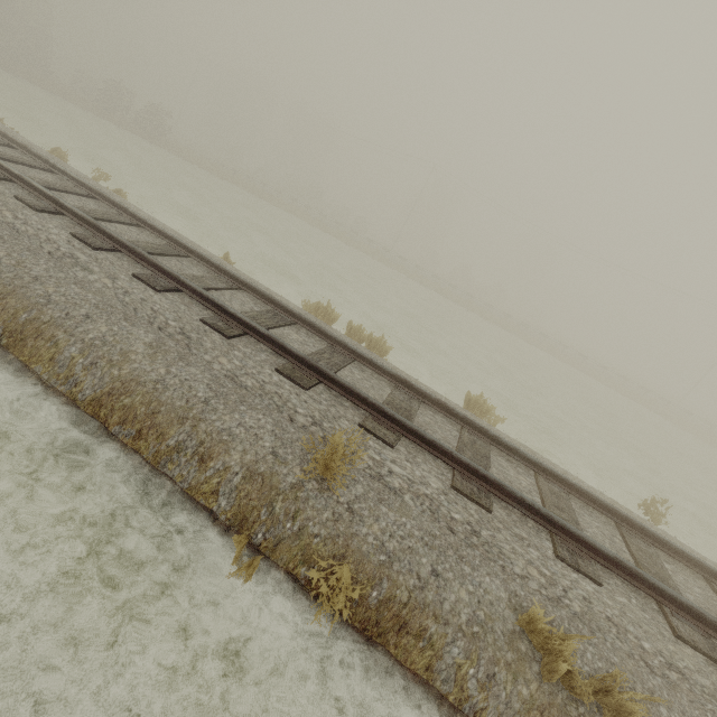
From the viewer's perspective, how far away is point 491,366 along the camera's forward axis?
18328 mm

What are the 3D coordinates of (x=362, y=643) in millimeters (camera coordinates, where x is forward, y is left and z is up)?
(3184, -35, -2532)

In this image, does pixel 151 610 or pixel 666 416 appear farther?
pixel 666 416

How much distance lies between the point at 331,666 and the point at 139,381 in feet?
11.1

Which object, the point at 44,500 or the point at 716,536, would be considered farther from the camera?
the point at 716,536

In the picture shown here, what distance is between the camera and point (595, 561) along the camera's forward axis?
4582 millimetres

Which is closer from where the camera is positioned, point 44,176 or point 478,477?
point 478,477

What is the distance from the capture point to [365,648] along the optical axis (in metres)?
3.18

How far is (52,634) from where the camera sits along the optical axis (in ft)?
8.95

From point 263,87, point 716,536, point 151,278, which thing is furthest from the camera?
point 263,87

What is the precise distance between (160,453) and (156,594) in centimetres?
126

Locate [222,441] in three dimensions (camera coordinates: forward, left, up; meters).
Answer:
(3.78, 1.44, -0.88)

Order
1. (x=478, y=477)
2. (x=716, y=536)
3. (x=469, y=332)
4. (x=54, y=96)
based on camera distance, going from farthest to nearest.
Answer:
(x=54, y=96)
(x=469, y=332)
(x=716, y=536)
(x=478, y=477)

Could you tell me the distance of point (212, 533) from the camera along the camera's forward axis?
349cm

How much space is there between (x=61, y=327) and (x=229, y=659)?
3972 millimetres

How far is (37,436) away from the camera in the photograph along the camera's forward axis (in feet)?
12.4

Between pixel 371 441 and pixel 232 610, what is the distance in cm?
224

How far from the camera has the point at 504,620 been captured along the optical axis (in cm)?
337

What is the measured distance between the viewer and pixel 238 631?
124 inches

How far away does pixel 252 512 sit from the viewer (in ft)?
11.5
